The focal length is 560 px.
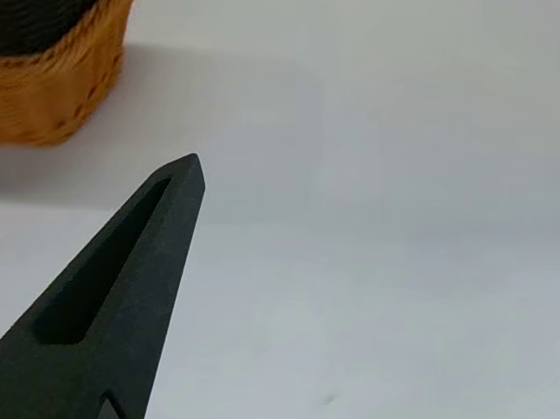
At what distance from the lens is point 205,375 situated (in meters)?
0.291

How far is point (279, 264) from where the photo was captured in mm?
341

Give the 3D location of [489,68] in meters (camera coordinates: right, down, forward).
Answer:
(0.198, -0.133, 0.501)

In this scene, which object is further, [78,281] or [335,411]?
[335,411]

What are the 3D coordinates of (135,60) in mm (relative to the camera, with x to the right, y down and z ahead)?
(-127, -135, 523)

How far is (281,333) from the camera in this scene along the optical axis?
306 mm

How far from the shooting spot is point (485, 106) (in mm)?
456

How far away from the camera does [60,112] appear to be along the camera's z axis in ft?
1.367

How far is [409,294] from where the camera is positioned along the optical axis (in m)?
0.320

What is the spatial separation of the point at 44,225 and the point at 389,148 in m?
0.239

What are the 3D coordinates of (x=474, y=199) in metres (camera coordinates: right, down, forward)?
(0.136, -0.007, 0.375)

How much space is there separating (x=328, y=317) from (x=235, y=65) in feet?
0.935

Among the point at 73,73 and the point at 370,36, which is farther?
the point at 370,36

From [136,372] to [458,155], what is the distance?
0.359 metres

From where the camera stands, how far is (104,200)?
388mm

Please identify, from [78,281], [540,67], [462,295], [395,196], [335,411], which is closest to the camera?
[78,281]

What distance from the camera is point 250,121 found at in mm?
450

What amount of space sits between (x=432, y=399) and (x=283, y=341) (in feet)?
0.272

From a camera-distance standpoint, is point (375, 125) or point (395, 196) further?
point (375, 125)

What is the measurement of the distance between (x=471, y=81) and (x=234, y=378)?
1.126ft

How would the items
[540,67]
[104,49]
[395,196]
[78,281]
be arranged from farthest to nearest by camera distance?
[540,67] → [104,49] → [395,196] → [78,281]

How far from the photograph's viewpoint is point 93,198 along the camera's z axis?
39.1 cm

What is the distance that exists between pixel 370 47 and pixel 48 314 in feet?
1.616
